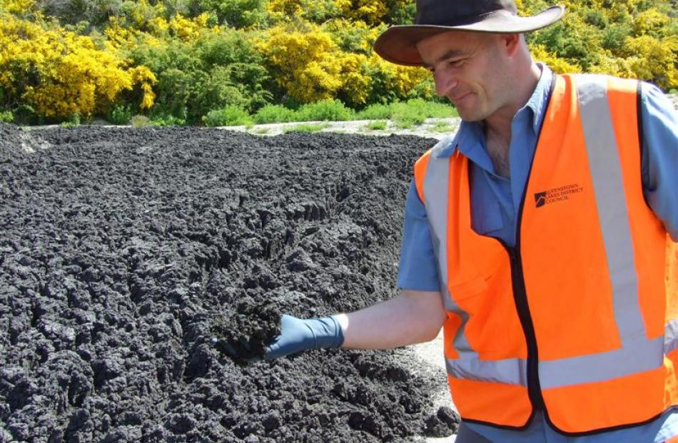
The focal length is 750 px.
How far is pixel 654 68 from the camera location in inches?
855

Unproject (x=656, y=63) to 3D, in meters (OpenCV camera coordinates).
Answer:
(9.17, -4.57, 21.73)

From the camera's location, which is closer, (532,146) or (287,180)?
(532,146)

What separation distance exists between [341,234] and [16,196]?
275 centimetres

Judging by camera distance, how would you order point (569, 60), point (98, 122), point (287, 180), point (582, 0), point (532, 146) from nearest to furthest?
1. point (532, 146)
2. point (287, 180)
3. point (98, 122)
4. point (569, 60)
5. point (582, 0)

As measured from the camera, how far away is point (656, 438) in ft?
6.09

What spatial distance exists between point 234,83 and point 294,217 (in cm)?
1016

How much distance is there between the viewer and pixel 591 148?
189 centimetres

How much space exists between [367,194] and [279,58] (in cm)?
1054

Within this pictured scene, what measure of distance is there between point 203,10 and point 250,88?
18.6 feet

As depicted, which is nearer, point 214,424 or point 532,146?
point 532,146

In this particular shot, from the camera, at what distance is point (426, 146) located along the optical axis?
986cm

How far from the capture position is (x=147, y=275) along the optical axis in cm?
439

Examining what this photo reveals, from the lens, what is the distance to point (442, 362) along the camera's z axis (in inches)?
186

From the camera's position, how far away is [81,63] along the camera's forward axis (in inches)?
557

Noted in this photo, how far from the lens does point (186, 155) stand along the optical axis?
27.1 ft

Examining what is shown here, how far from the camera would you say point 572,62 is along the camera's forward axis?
2188cm

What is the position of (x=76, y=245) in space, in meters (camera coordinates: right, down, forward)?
(-1.67, 0.15, 4.80)

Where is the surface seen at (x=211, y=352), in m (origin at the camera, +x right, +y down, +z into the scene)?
(-0.63, 0.65, 3.71)

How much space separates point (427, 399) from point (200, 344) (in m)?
1.36

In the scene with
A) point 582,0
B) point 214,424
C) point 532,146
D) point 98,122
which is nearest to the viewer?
point 532,146

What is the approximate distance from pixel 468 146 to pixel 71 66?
44.2 ft

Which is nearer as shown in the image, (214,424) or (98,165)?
(214,424)
